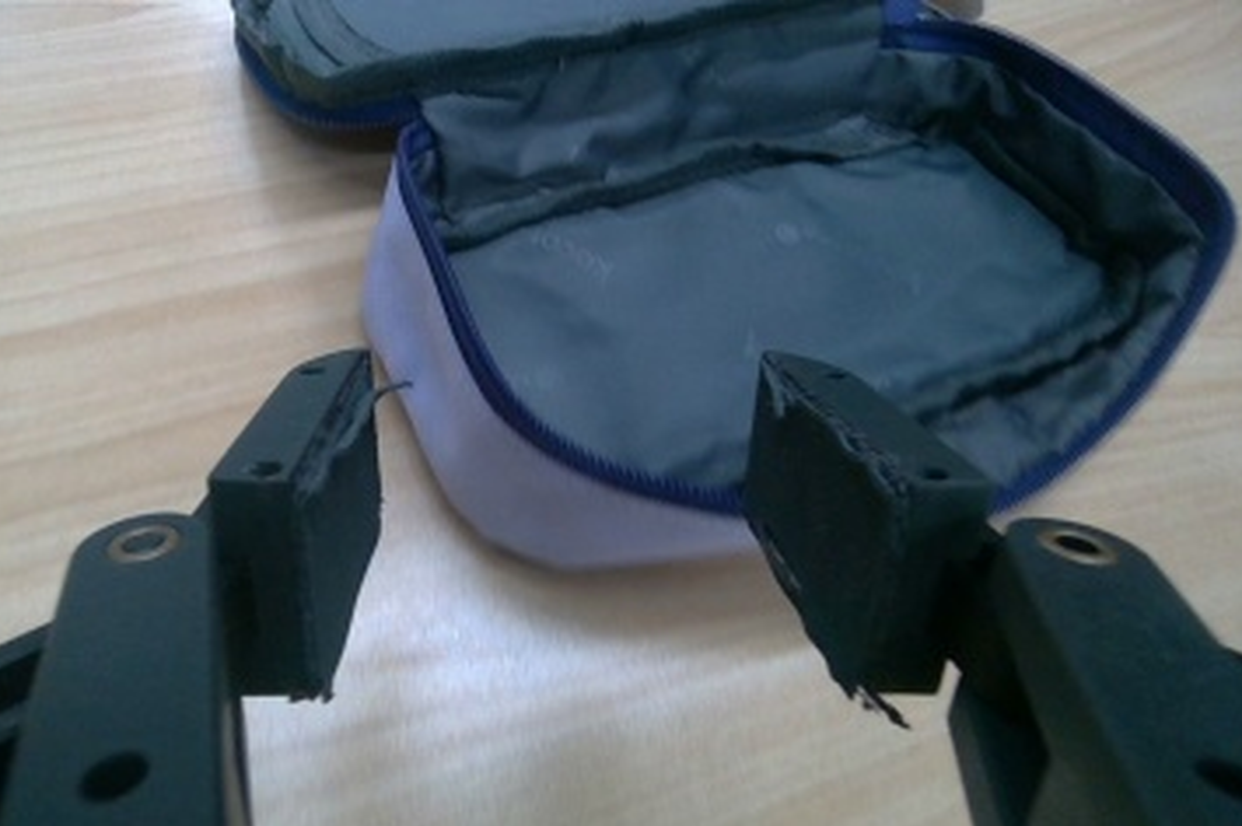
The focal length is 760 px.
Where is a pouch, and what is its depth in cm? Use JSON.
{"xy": [715, 183], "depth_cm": 22.7}
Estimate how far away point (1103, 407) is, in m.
0.175
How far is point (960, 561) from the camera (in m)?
0.076
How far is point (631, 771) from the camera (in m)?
0.147
